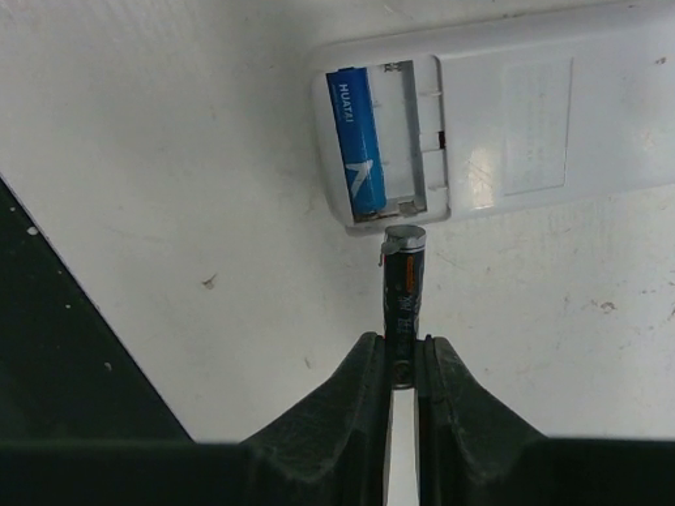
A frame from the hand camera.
Give an estimate of the overall length of the faint rectangular label at (534, 82). A rough figure will do.
36 mm
The faint rectangular label at (534, 82) width? A rough figure will do.
17 mm
What's the distance from my viewpoint to the blue battery at (350, 93)? A rough figure will do.
143 mm
How long would a straight line from the dark battery at (404, 239) to the faint rectangular label at (534, 82) be? A rough figure will do.
56 mm
Compute the depth of the faint rectangular label at (534, 82) in camera coordinates. A rough figure will do.
146 mm
